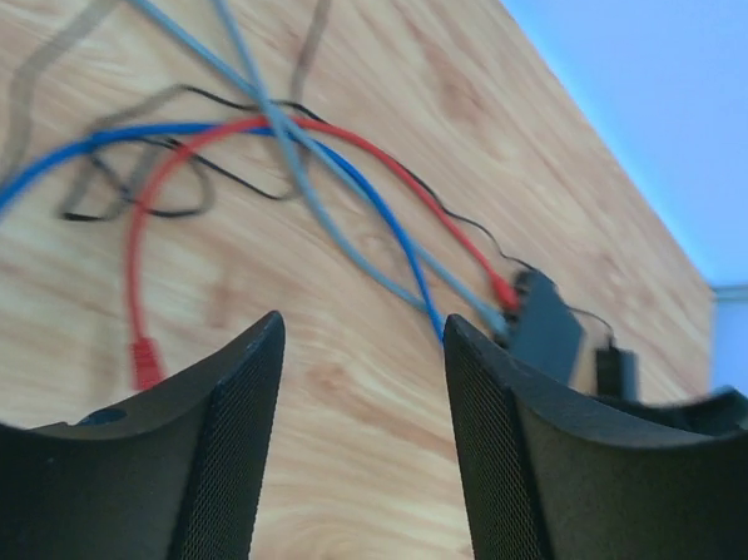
Where does the red plug at (148,371) sit laterally compared with the fingertips?
1: right: 10.3 cm
2: left: 10.3 cm
Answer:
2
i need the depth for the power adapter at (546,331)
1: 44.2 cm
2: 29.2 cm
Answer:
1
Please say whether the power adapter at (546,331) lies to the right of the robot's hand.
1: Yes
2: No
Answer:
1
remaining fingertip advance to the red plug at (148,371)?
1: 4.7 cm
2: 12.2 cm
3: 2.9 cm
4: 7.6 cm
Answer:
3
